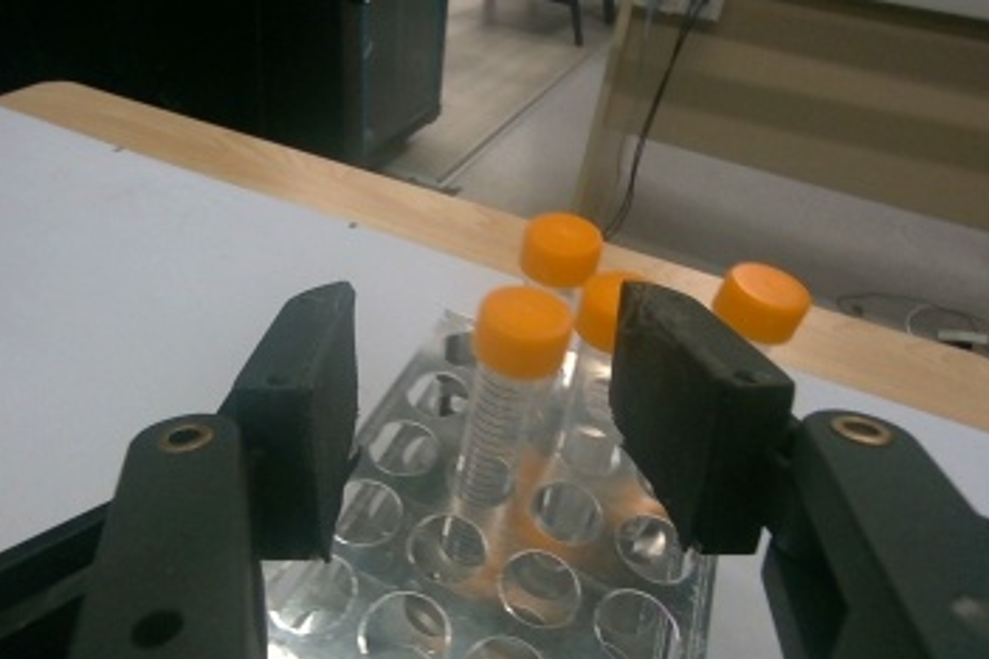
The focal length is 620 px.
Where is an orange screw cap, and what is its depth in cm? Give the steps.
Pixel: (564, 243)
Edges: (522, 250), (601, 250)
Size in pixels = 601 - 522 = 79 px
Real size: about 2.0 cm
Depth = focal length * real size / size in pixels = 620 * 2.0 / 79 = 15.7 cm
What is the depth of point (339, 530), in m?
0.153
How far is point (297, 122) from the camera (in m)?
1.477
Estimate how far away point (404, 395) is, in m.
0.188
